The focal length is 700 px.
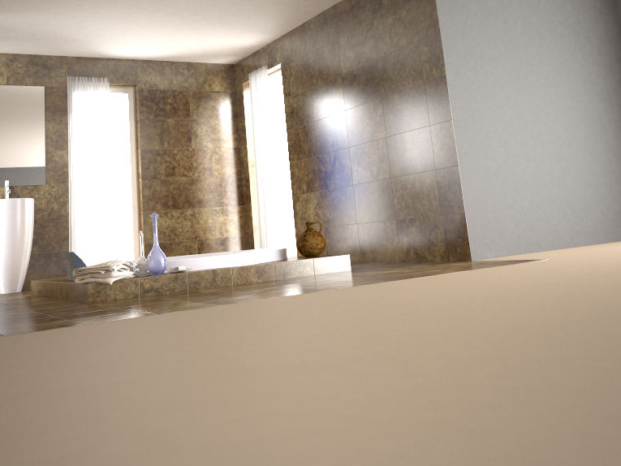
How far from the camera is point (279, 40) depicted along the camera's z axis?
7.65 meters

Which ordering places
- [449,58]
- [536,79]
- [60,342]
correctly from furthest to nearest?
[536,79] → [449,58] → [60,342]

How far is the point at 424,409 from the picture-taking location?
1273 millimetres

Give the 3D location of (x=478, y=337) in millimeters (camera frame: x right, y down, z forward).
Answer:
(442, 264, 1956)

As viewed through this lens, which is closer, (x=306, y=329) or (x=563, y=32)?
(x=306, y=329)

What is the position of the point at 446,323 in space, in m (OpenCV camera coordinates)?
(0.41, 0.27, 2.27)

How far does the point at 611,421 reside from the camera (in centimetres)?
111

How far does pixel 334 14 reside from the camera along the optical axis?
21.9 feet

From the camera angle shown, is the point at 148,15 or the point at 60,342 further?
the point at 148,15

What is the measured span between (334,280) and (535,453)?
12.0 feet

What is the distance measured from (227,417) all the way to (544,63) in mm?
5457

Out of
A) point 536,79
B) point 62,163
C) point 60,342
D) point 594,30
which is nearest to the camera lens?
point 60,342

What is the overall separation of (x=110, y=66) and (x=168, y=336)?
19.8 feet

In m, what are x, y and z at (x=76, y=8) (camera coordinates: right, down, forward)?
(-2.14, -2.01, 6.10)

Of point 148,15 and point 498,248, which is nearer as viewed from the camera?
point 498,248

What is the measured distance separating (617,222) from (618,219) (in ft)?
0.11

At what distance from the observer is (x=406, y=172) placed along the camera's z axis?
597 centimetres

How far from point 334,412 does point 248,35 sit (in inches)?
262

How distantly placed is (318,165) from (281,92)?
182cm

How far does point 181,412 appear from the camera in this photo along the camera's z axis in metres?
1.42

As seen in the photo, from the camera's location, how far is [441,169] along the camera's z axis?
18.3 feet

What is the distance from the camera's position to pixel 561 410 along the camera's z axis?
3.91 feet

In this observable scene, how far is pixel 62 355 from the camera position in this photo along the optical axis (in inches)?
92.4
